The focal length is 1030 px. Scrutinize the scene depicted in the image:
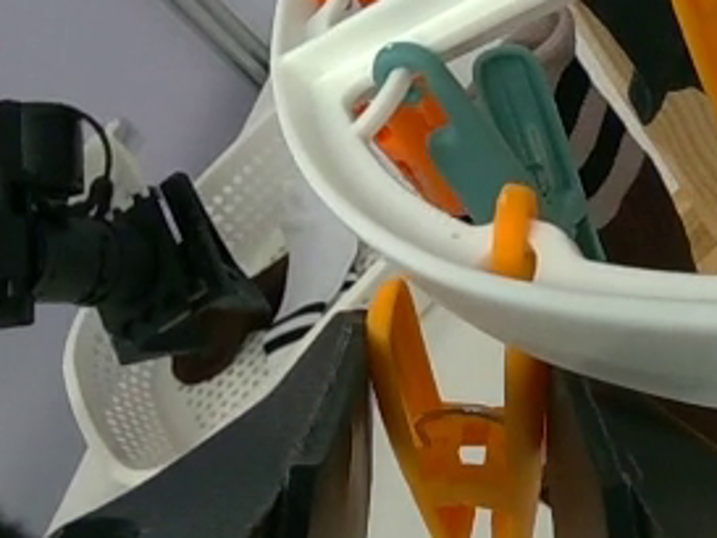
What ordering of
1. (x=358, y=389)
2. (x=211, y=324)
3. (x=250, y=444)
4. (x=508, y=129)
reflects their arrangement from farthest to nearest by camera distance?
(x=211, y=324), (x=508, y=129), (x=358, y=389), (x=250, y=444)

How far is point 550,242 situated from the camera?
4.80 inches

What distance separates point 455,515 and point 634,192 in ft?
0.56

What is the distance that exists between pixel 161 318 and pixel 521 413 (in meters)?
0.60

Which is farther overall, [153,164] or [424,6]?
[153,164]

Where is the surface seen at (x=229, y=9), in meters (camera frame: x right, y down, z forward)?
(-0.127, -0.261, 1.036)

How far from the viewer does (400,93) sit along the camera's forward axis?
16.5 centimetres

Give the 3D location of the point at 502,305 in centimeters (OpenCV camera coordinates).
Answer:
(1.7, 0.4, 11.6)

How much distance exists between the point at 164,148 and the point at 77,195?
1.218 feet

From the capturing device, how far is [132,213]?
71.7 cm

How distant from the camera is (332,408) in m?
0.11

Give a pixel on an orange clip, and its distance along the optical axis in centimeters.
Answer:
(463, 494), 15.1 centimeters

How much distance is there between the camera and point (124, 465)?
73.9 cm

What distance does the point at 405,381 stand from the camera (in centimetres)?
14.2

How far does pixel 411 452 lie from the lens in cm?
14.6

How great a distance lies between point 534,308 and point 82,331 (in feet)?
2.57

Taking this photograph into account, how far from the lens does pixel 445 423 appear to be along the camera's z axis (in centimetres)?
14.6
